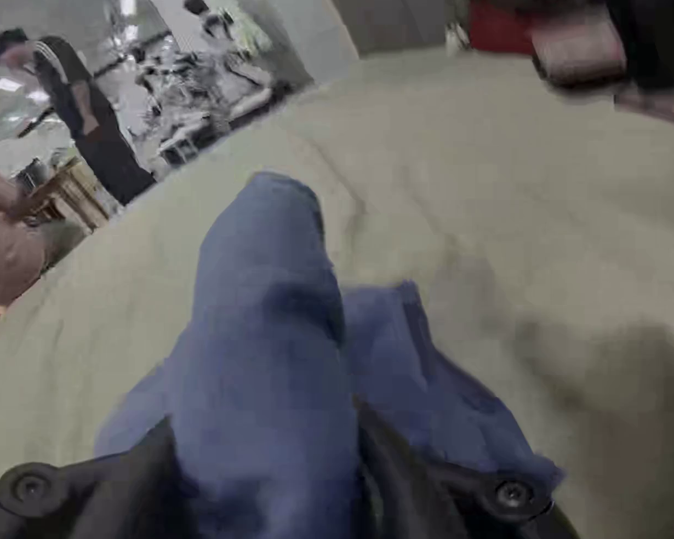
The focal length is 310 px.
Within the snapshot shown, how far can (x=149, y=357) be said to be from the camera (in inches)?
9.76

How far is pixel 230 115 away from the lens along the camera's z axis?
254.8 centimetres

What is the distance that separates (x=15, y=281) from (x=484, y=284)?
159.9cm

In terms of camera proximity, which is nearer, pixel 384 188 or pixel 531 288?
pixel 531 288

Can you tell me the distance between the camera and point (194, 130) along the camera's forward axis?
3.010 meters

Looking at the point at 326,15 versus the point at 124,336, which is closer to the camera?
the point at 124,336

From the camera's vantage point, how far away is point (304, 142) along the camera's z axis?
51.7 centimetres

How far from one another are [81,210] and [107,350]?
168.9cm

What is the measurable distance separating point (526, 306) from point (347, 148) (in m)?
0.339

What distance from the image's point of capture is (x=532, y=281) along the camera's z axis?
0.177 m

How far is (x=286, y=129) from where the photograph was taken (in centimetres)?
62.4

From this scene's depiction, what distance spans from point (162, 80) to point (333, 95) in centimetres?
310.5

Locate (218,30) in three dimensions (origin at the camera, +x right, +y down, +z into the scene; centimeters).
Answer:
(-93.9, -208.8, 203.2)

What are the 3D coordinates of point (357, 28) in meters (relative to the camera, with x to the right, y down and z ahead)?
(0.114, -0.833, 0.882)

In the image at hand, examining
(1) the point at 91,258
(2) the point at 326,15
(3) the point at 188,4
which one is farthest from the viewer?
(2) the point at 326,15

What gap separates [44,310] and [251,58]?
294.3 cm

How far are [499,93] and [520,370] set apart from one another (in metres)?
0.418

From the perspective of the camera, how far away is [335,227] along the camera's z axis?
0.295 metres

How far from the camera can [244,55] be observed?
2.388 m

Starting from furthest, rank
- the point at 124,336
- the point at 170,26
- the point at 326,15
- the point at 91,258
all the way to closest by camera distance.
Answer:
the point at 170,26 → the point at 326,15 → the point at 91,258 → the point at 124,336

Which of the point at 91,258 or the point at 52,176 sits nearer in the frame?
the point at 91,258

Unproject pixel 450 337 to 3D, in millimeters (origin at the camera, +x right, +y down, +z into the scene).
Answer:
(66, 40, 174)

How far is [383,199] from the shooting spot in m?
0.300
